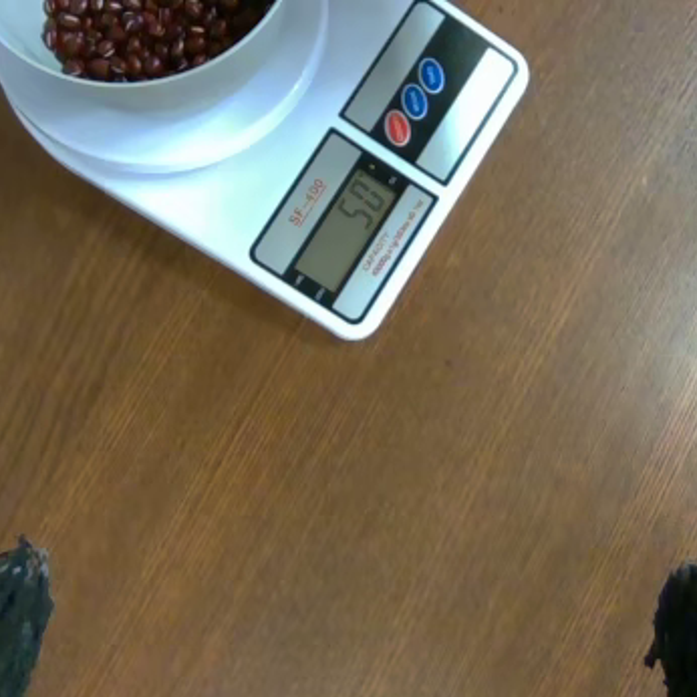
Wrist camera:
vertical error from the tool axis to the bowl seen at (186, 91), wrist view = Up 6 centimetres
the bowl seen at (186, 91) offset left or right of the fingertips = Left 6 centimetres
left or right from the fingertips to the scale seen at (307, 180) = Left
the scale seen at (307, 180) distance along gripper axis = 21 centimetres
